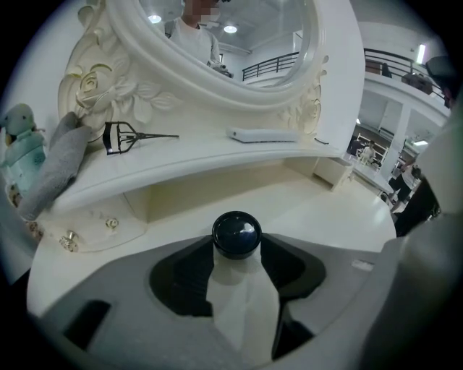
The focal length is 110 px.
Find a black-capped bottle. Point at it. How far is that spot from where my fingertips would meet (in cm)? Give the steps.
Where the fingertips would meet: at (241, 233), depth ≈ 11.0 cm
Black-capped bottle: at (236, 233), depth ≈ 7.7 cm
Ahead = object depth - fingertip depth = 7.7 - 11.0 = -3.3 cm
Right of the fingertips ≈ -0.7 cm
Down from the fingertips ≈ -1.6 cm
Total distance = √(ahead² + right² + down²) = √((-3.3)² + (-0.7)² + (-1.6)²) = 3.7 cm
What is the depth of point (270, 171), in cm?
28.8
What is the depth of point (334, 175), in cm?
23.3
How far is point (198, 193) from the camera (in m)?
0.19
